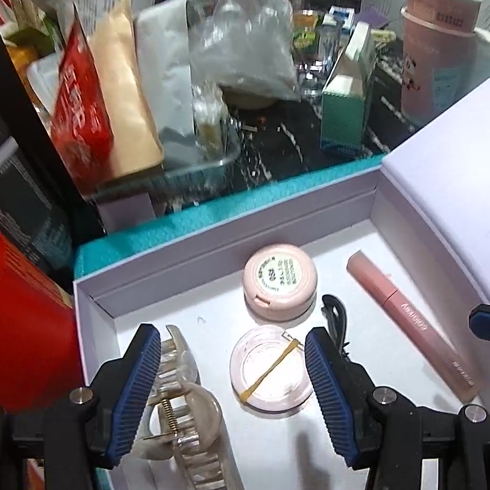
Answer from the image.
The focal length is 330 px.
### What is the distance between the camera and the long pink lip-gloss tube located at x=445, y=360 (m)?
~0.168 m

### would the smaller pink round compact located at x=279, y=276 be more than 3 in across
nope

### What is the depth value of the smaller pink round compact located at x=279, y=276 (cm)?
~20.8 cm

